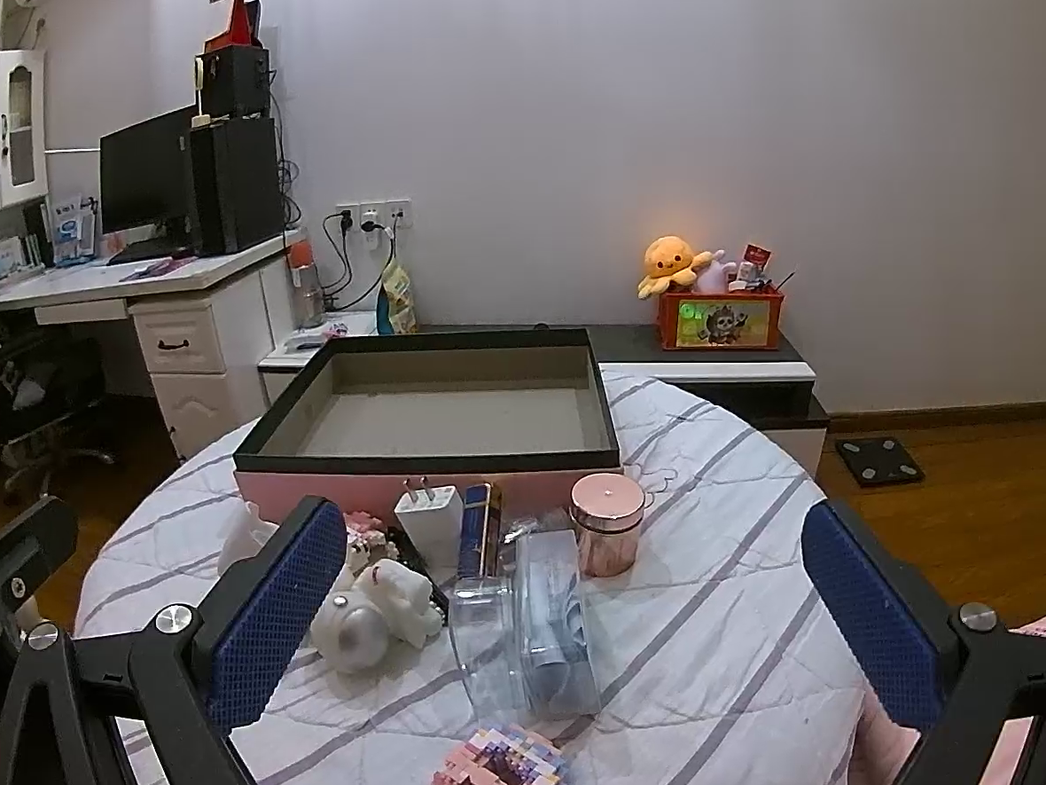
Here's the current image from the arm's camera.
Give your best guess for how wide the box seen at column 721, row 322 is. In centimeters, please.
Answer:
About 15.2 cm.
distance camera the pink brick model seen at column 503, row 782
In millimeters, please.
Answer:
About 171 mm.
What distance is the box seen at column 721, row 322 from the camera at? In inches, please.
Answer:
About 55.6 in.
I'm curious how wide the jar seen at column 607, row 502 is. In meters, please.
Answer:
About 0.038 m.
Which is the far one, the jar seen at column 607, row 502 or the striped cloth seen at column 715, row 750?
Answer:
The jar.
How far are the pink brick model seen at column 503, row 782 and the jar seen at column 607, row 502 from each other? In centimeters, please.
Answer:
About 17.6 cm.
